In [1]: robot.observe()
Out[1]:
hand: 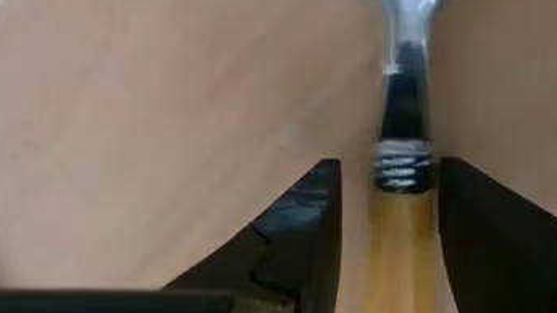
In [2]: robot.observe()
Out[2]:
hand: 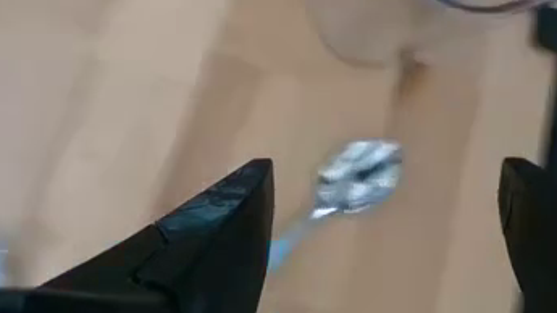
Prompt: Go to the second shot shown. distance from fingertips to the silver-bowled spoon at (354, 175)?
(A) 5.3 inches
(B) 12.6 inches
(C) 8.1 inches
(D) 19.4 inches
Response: (A) 5.3 inches

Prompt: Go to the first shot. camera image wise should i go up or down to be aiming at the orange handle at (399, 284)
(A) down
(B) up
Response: (A) down

